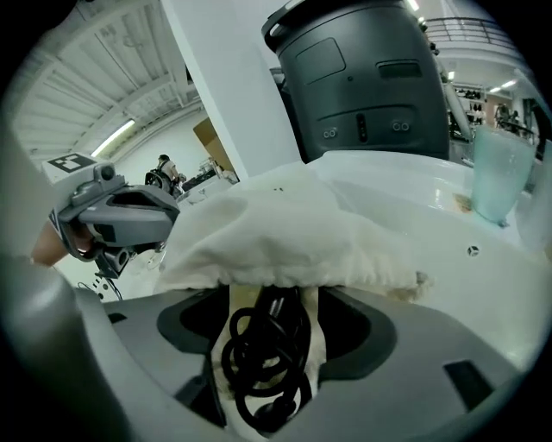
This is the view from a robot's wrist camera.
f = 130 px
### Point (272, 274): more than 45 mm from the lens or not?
yes

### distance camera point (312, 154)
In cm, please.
50.7

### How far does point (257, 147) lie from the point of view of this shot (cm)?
41.8

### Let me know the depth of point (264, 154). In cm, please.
43.9

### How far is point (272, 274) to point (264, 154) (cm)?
44.8

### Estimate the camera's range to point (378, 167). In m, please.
0.196

